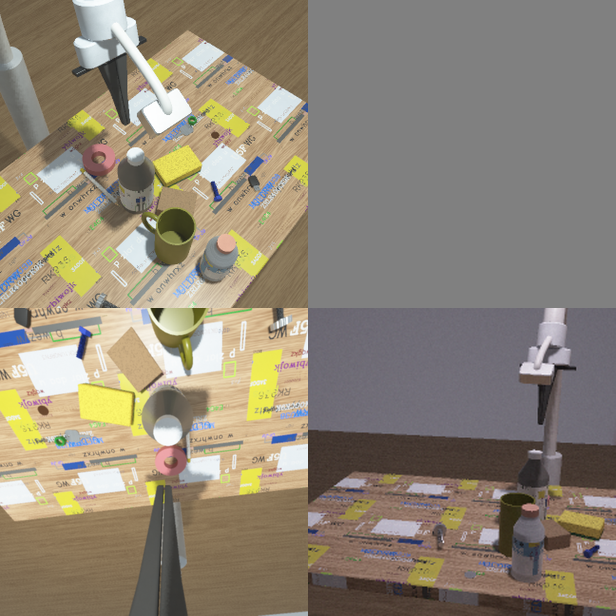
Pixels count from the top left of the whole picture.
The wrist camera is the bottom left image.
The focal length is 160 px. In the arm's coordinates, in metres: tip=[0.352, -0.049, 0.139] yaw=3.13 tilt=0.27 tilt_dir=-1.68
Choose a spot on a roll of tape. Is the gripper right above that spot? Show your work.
Roll of tape: at (172, 467)
Spot straight below the gripper: (165, 441)
Gap right in the picture ≈ 0.017 m
Gap up in the picture ≈ -0.110 m
Picture right, in the arm's axes = (cos(yaw), sin(yaw)) = (cos(3.13), sin(3.13)) = (-1.000, 0.012)
Picture up, in the arm's axes = (-sin(yaw), cos(yaw)) = (-0.012, -1.000)
Move = gap right × picture right + gap up × picture up = 0.017 × (-1.000, 0.012) + (-0.110) × (-0.012, -1.000) = (-0.016, 0.110) m
Target = tip + move = (0.352, -0.049) + (-0.016, 0.110) = (0.336, 0.061) m
Distance to move = √((-0.016)² + 0.110²) = 0.111 m
Lined up (within 0.02 m)? 0.111 ≥ 0.02, so no
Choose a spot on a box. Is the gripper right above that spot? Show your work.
Box: at (134, 360)
Spot straight below the gripper: (165, 441)
Gap right in the picture ≈ -0.049 m
Gap up in the picture ≈ 0.099 m
Picture right, in the arm's axes = (cos(yaw), sin(yaw)) = (cos(3.13), sin(3.13)) = (-1.000, 0.012)
Picture up, in the arm's axes = (-sin(yaw), cos(yaw)) = (-0.012, -1.000)
Move = gap right × picture right + gap up × picture up = -0.049 × (-1.000, 0.012) + 0.099 × (-0.012, -1.000) = (0.048, -0.100) m
Target = tip + move = (0.352, -0.049) + (0.048, -0.100) = (0.400, -0.149) m
Distance to move = √(0.048² + (-0.100)²) = 0.111 m
Lined up (within 0.02 m)? 0.111 ≥ 0.02, so no
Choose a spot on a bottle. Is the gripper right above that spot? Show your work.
Bottle: at (167, 423)
Spot straight below the gripper: (165, 441)
Gap right in the picture ≈ 0.003 m
Gap up in the picture ≈ 0.038 m
Picture right, in the arm's axes = (cos(yaw), sin(yaw)) = (cos(3.13), sin(3.13)) = (-1.000, 0.012)
Picture up, in the arm's axes = (-sin(yaw), cos(yaw)) = (-0.012, -1.000)
Move = gap right × picture right + gap up × picture up = 0.003 × (-1.000, 0.012) + 0.038 × (-0.012, -1.000) = (-0.003, -0.038) m
Target = tip + move = (0.352, -0.049) + (-0.003, -0.038) = (0.349, -0.087) m
Distance to move = √((-0.003)² + (-0.038)²) = 0.038 m
Lined up (within 0.02 m)? 0.038 ≥ 0.02, so no
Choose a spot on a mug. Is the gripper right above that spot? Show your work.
Mug: at (177, 324)
Spot straight below the gripper: (165, 441)
Gap right in the picture ≈ 0.019 m
Gap up in the picture ≈ 0.150 m
Picture right, in the arm's axes = (cos(yaw), sin(yaw)) = (cos(3.13), sin(3.13)) = (-1.000, 0.012)
Picture up, in the arm's axes = (-sin(yaw), cos(yaw)) = (-0.012, -1.000)
Move = gap right × picture right + gap up × picture up = 0.019 × (-1.000, 0.012) + 0.150 × (-0.012, -1.000) = (-0.021, -0.150) m
Target = tip + move = (0.352, -0.049) + (-0.021, -0.150) = (0.331, -0.199) m
Distance to move = √((-0.021)² + (-0.150)²) = 0.151 m
Lined up (within 0.02 m)? 0.151 ≥ 0.02, so no
